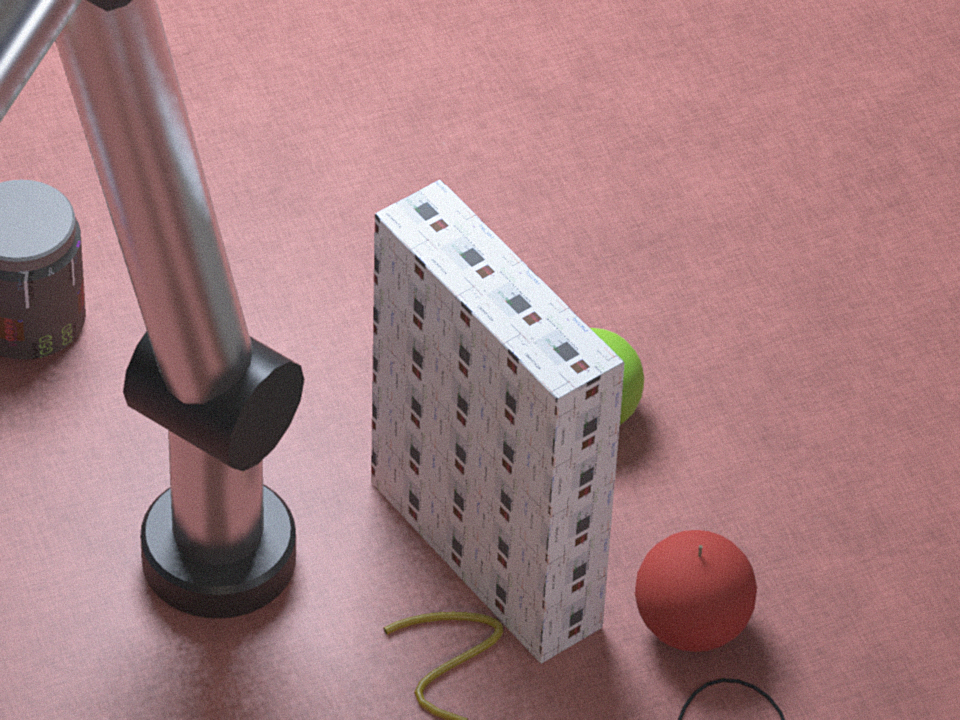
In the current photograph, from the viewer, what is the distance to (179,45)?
333.2cm

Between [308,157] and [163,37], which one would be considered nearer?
[163,37]

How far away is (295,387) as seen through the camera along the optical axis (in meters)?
2.855

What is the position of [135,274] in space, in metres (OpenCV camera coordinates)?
(-0.218, -0.054, 2.694)

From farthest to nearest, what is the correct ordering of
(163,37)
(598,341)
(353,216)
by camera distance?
(353,216)
(598,341)
(163,37)

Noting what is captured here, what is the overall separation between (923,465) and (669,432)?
0.184 m

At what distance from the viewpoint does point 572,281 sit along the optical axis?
3.181 meters

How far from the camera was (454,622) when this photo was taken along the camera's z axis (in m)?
2.967

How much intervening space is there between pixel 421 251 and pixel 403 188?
429 millimetres

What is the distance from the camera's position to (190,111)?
10.779 ft

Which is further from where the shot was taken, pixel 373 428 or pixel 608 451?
pixel 373 428

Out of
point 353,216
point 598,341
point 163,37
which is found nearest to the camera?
point 163,37

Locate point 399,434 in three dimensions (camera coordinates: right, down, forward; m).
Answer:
(-0.056, 0.052, 2.967)

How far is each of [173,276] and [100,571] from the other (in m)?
0.375

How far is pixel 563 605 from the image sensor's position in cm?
291.2

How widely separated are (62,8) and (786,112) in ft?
3.386

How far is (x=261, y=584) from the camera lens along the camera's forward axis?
115.98 inches

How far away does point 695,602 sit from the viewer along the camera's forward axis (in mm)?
2901

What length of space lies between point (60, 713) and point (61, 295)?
13.09 inches

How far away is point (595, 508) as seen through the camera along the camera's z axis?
2854 millimetres

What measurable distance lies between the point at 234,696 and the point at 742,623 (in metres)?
0.352

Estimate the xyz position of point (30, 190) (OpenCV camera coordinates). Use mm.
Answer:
(-324, -122, 3075)
